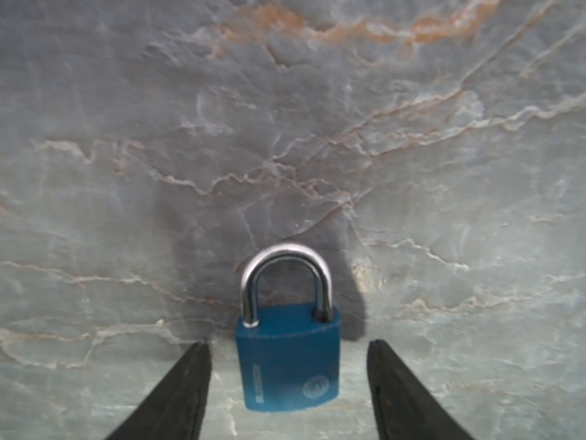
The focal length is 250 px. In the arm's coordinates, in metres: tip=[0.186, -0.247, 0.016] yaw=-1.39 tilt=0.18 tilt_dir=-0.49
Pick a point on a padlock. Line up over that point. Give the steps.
Padlock: pixel (288, 338)
Spot straight below the gripper: (282, 359)
Gap right in the picture ≈ 0.002 m
Gap up in the picture ≈ 0.015 m
Picture right, in the arm's axes = (cos(yaw), sin(yaw)) = (cos(-1.39), sin(-1.39)) = (0.180, -0.984)
Picture up, in the arm's axes = (-sin(yaw), cos(yaw)) = (0.984, 0.180)
Move = gap right * picture right + gap up * picture up = 0.002 * (0.180, -0.984) + 0.015 * (0.984, 0.180) = (0.015, 0.001) m
Goal = tip + move = (0.186, -0.247) + (0.015, 0.001) = (0.201, -0.246) m
Length of the move = sqrt(0.015^2 + 0.001^2) = 0.015 m
Lined up before the move (within 0.02 m)? 0.015 < 0.02, so yes
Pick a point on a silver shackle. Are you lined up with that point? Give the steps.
Silver shackle: pixel (283, 251)
Spot straight below the gripper: (282, 359)
Gap right in the picture ≈ 0.001 m
Gap up in the picture ≈ 0.040 m
Picture right, in the arm's axes = (cos(yaw), sin(yaw)) = (cos(-1.39), sin(-1.39)) = (0.180, -0.984)
Picture up, in the arm's axes = (-sin(yaw), cos(yaw)) = (0.984, 0.180)
Move = gap right * picture right + gap up * picture up = 0.001 * (0.180, -0.984) + 0.040 * (0.984, 0.180) = (0.040, 0.006) m
Goal = tip + move = (0.186, -0.247) + (0.040, 0.006) = (0.226, -0.241) m
Length of the move = sqrt(0.040^2 + 0.006^2) = 0.040 m
Lined up (within 0.02 m)? 0.040 >= 0.02, so no
